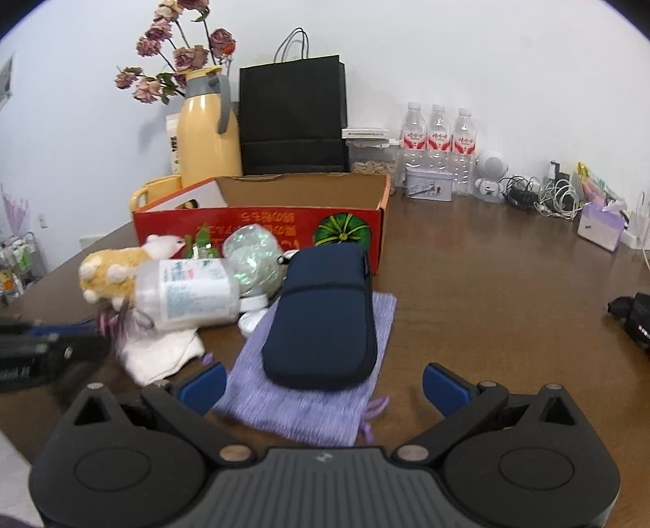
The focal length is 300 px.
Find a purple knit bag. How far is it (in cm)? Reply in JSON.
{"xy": [308, 416], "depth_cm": 15.9}
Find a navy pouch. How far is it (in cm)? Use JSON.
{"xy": [321, 341], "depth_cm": 18.3}
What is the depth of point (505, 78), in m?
0.523
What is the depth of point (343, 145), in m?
0.616
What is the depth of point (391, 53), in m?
0.563
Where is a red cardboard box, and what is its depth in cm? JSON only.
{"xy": [305, 209], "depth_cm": 28.9}
